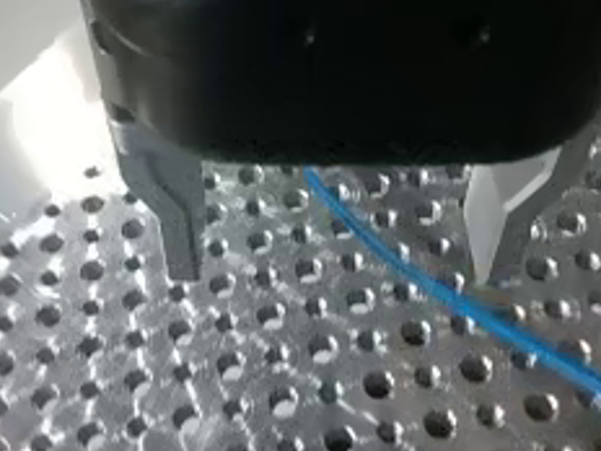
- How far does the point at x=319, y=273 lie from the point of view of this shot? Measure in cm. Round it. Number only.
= 26
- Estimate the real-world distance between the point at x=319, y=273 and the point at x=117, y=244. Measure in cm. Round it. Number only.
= 7
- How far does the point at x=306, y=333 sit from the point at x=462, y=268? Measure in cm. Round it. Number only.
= 5
